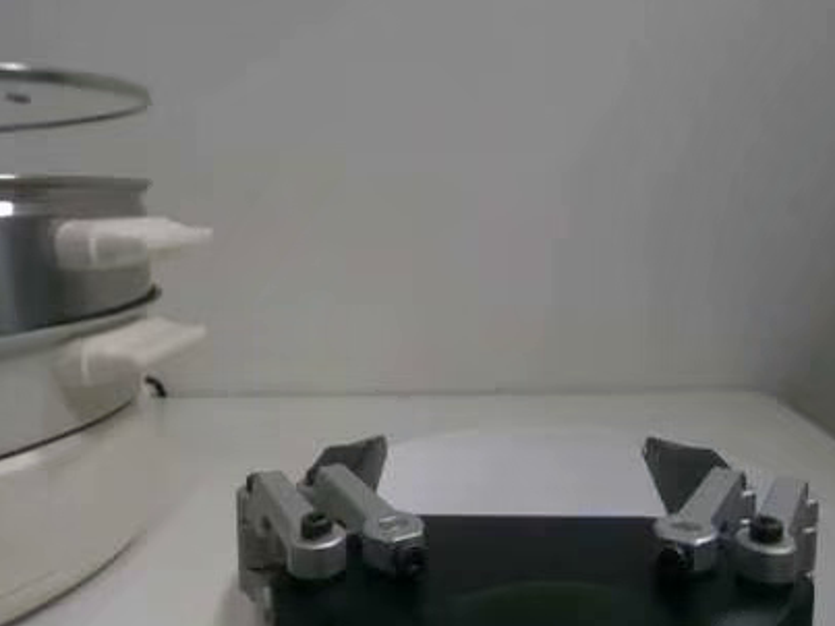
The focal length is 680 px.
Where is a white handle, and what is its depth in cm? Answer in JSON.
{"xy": [98, 243], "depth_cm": 33.2}
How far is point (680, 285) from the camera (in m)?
0.715
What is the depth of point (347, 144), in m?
0.675
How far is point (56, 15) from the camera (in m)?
0.650
